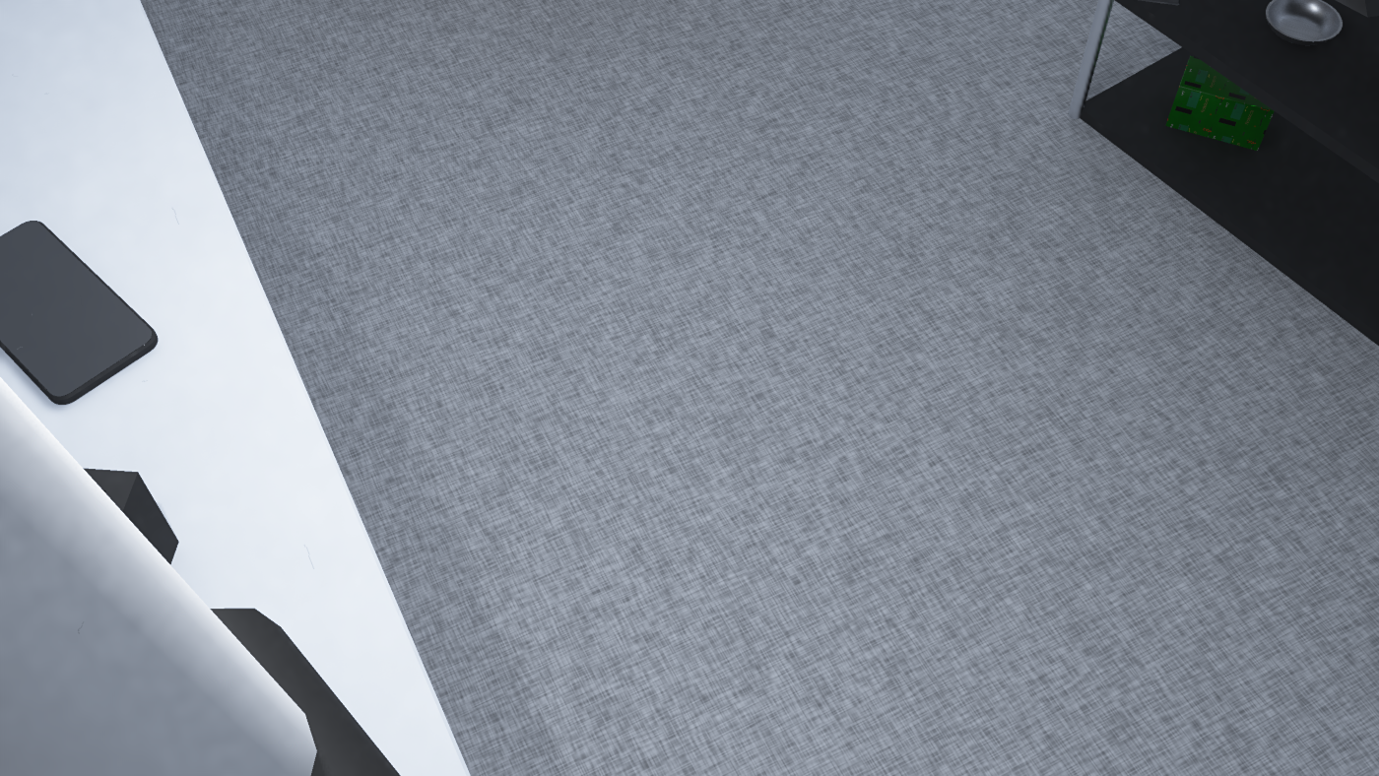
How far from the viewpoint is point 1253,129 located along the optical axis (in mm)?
1860

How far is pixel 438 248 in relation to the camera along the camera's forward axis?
1.815m

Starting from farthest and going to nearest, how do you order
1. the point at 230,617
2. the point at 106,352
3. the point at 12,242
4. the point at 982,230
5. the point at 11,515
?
the point at 982,230
the point at 12,242
the point at 106,352
the point at 230,617
the point at 11,515

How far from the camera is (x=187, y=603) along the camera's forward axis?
1.344 ft

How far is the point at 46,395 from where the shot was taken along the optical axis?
89.5 centimetres

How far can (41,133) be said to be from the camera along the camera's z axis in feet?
3.445

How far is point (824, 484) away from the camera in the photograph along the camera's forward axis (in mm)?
1589

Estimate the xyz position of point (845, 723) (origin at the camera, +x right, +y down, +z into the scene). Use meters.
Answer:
(0.158, 0.339, 1.415)

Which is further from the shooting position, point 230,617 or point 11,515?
point 230,617

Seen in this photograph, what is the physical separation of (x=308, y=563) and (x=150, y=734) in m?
0.443

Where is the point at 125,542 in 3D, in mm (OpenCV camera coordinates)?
(-149, 41, 371)

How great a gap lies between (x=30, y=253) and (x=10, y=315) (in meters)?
0.056

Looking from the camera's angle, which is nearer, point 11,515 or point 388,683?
point 11,515

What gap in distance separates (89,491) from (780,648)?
116.2cm

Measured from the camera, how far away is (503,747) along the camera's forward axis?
4.605ft

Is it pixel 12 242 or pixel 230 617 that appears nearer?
pixel 230 617

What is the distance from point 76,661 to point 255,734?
0.107m

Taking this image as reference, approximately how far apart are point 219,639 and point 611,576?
1.101 m

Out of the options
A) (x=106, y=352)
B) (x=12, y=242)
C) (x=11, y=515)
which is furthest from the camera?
(x=12, y=242)

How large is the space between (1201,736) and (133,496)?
107.5cm

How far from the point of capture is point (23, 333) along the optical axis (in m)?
0.922

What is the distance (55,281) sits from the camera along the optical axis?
94.9 centimetres

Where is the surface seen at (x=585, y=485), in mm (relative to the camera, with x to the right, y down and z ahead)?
(-118, 110, 1592)
